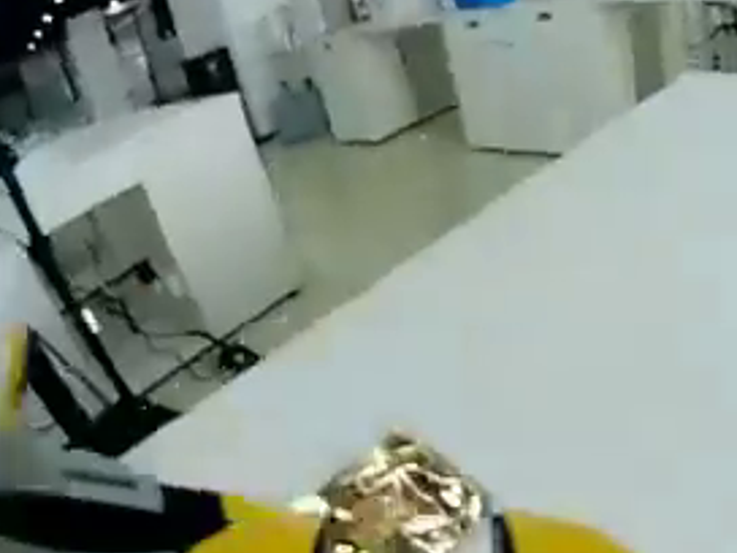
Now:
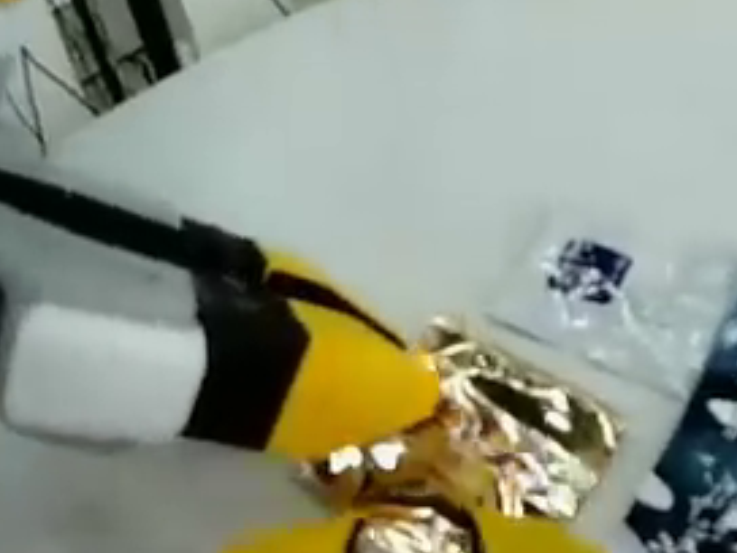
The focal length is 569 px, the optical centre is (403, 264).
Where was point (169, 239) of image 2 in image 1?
moved
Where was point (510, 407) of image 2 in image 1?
moved
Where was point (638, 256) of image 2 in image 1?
out of view
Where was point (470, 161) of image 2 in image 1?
out of view
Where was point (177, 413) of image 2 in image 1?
moved
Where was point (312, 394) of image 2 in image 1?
moved
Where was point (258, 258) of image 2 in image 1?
moved
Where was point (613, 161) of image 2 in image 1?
out of view
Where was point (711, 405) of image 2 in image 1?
out of view
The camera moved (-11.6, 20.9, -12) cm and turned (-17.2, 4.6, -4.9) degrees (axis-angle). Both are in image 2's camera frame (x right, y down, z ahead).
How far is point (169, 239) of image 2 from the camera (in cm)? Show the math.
Match in image 1: it moved, so can't triangulate
Estimated depth ~ 12.5 cm
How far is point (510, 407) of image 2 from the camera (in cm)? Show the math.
Match in image 1: it moved, so can't triangulate
Estimated depth ~ 14.4 cm
